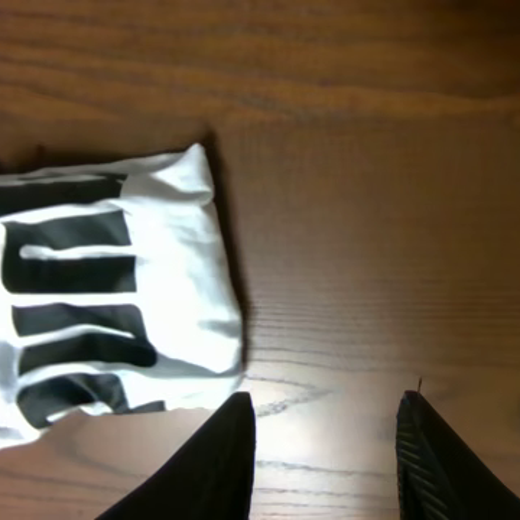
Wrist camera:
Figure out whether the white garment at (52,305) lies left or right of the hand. left
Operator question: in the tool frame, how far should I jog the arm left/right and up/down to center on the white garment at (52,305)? left: 169 millimetres and down: 74 millimetres
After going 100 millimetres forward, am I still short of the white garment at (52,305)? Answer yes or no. yes
